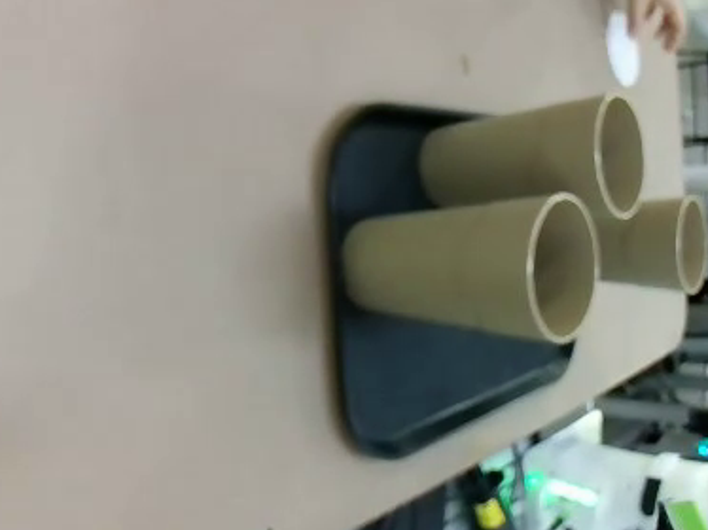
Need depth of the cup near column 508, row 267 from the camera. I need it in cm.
Depth: 37.0 centimetres.
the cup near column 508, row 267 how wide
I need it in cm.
Just about 7.2 centimetres.
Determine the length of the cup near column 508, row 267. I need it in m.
Looks like 0.165 metres.
